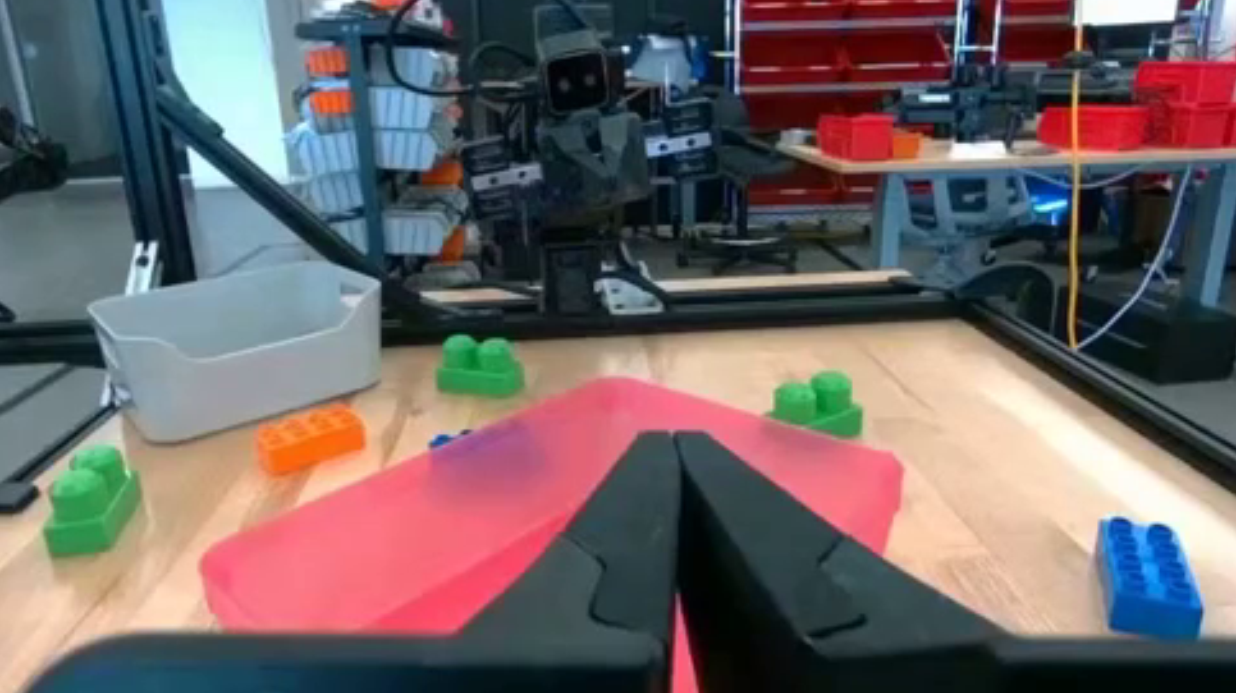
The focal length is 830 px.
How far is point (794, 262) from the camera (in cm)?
382.7
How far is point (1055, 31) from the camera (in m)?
4.05
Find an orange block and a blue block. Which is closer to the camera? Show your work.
Orange block: pixel (310, 436), depth ~ 53.3 cm
Blue block: pixel (1152, 597), depth ~ 34.8 cm
Comparison: 34.8 < 53.3
Closer to the camera: blue block
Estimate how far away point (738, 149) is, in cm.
381.6
